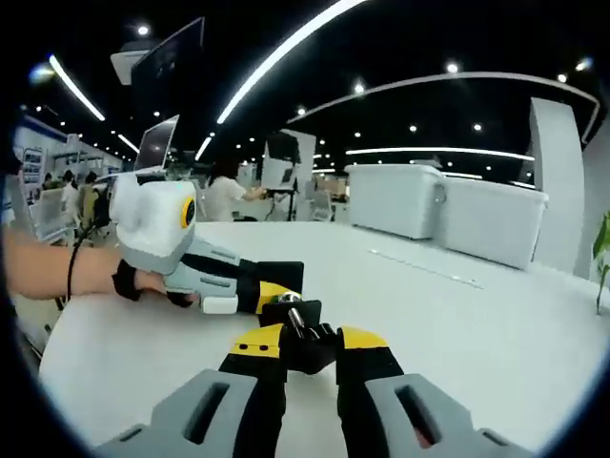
more distant of the point at (404, 330) / the point at (286, 335) ... point at (404, 330)
the point at (289, 179) observed depth (m) ... 2.13
the point at (209, 95) depth (m) ... 2.89
depth at the point at (172, 114) (m) ... 3.20
straight-line distance the point at (211, 98) to the point at (397, 267) (m) ... 4.35
the point at (397, 267) distance to camera (m) ... 0.37
spatial distance the point at (209, 95) to the point at (289, 179) (m) ... 2.84
lens-to-point at (211, 98) distance (m) ... 2.98
